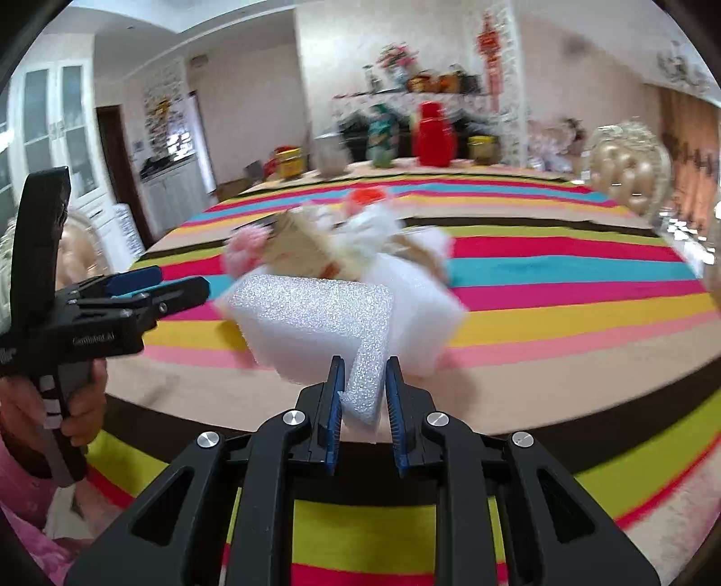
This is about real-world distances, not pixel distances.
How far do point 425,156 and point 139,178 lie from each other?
3.673 metres

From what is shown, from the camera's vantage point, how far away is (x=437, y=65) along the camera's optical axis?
2.052 meters

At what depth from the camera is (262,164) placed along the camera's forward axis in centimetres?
355.2

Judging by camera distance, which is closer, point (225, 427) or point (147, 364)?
point (225, 427)

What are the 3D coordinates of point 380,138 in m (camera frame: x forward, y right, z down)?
(0.836, 0.057, -0.542)

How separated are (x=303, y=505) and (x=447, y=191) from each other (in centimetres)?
64.0

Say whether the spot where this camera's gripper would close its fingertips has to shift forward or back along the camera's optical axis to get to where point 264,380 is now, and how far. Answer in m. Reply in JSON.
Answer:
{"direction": "forward", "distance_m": 0.085}

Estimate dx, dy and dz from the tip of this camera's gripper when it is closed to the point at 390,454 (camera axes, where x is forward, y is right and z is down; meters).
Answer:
(0.026, 0.016, 0.062)

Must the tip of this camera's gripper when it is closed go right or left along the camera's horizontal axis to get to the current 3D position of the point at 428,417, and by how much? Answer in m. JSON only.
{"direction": "right", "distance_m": 0.018}

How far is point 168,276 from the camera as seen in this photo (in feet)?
1.338

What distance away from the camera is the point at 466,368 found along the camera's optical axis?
0.203m

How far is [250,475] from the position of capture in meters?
0.052

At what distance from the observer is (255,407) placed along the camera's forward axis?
192mm

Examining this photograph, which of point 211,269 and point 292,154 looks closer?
point 211,269

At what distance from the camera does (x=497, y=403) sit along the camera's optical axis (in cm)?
17.3

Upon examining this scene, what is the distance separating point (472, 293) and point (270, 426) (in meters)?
0.255

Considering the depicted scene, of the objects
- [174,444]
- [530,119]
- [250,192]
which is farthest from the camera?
[530,119]

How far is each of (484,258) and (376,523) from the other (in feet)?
1.044

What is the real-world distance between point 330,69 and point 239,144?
1988 mm

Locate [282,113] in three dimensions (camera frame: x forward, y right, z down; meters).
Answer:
(3.083, -1.112, -2.528)

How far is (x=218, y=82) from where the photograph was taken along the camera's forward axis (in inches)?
108.86

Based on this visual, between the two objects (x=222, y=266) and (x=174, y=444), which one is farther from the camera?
(x=222, y=266)

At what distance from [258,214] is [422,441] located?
653 mm

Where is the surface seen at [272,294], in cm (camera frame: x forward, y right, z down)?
(13.9, -4.7, -0.2)

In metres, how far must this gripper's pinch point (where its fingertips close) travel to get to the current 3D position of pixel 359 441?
0.068

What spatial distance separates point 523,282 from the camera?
0.931 feet

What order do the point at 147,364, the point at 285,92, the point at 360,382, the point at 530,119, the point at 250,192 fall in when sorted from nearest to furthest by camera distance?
the point at 360,382
the point at 147,364
the point at 250,192
the point at 530,119
the point at 285,92
